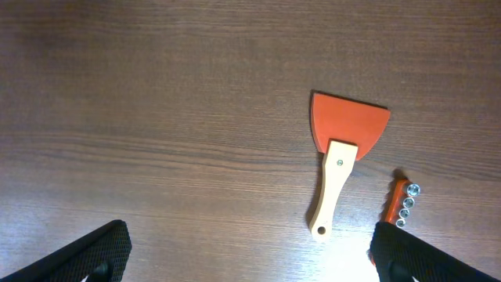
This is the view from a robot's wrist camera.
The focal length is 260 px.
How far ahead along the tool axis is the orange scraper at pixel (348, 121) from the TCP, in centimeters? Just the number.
22.5
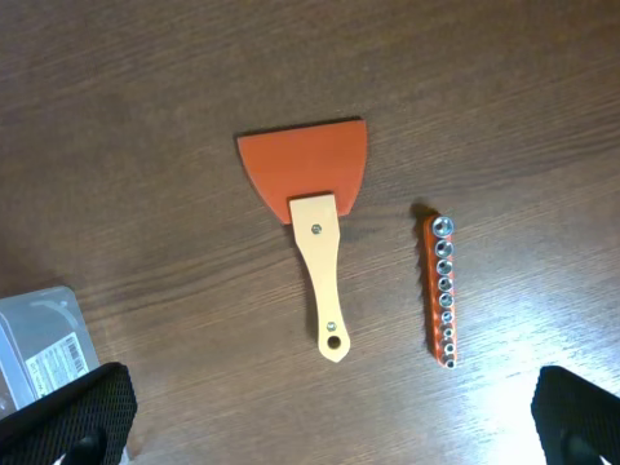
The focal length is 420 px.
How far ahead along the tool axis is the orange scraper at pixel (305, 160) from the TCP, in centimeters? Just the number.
24.1
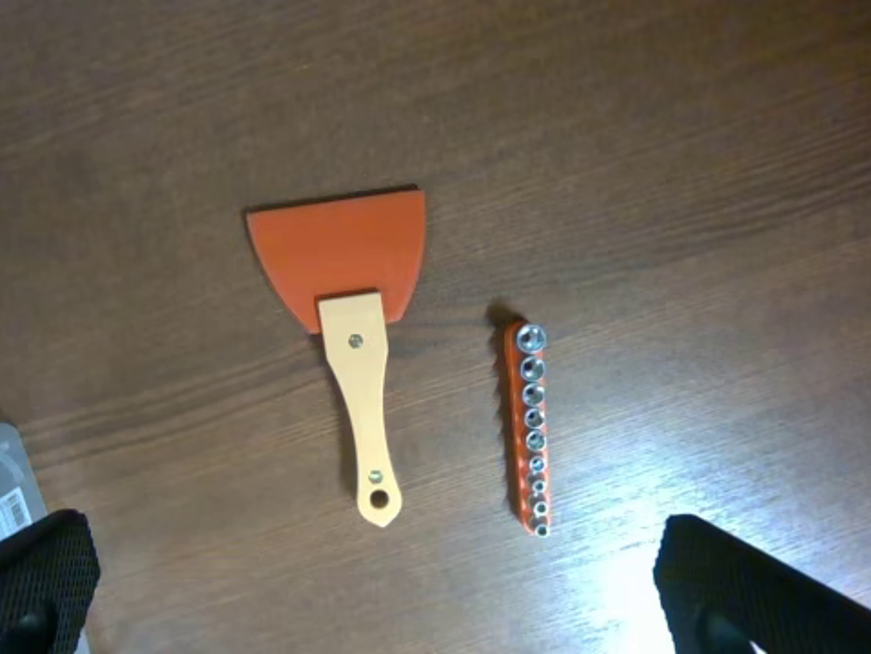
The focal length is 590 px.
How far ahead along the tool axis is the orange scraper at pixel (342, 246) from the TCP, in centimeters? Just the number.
24.1
